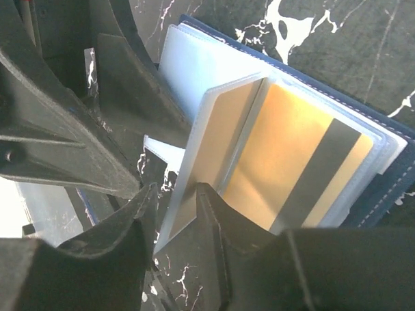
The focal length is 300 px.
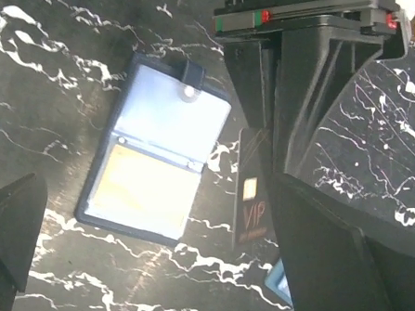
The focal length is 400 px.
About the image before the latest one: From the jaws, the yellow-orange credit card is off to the right as seen in the photo.
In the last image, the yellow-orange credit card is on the left.
